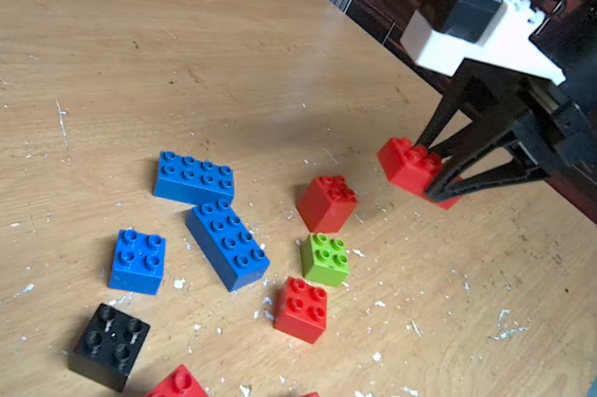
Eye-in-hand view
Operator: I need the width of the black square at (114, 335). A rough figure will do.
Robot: 3 cm.
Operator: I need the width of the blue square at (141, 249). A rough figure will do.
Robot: 3 cm.
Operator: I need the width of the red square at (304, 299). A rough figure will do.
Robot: 3 cm.
